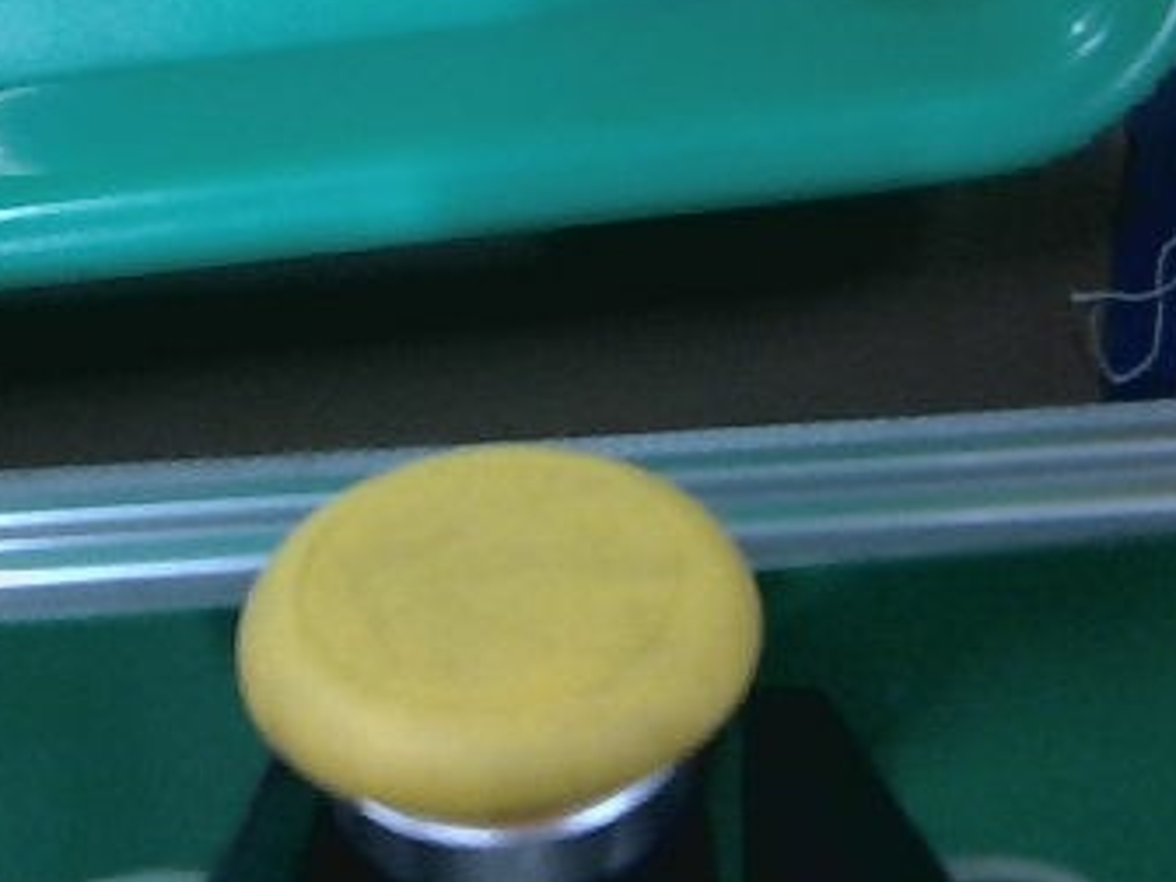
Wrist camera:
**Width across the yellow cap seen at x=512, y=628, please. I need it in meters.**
0.044 m

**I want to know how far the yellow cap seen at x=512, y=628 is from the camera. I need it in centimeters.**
13.4 cm

